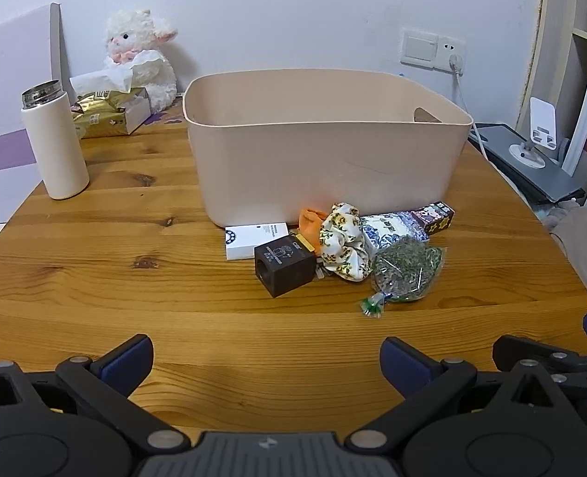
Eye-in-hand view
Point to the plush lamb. (140,53)
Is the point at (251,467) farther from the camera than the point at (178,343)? no
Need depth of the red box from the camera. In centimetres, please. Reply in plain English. This photo doesn't show any red box.
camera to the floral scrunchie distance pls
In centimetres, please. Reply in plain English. Roughly 27.3 centimeters from the viewpoint.
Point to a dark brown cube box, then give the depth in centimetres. (285,267), 26.1 centimeters
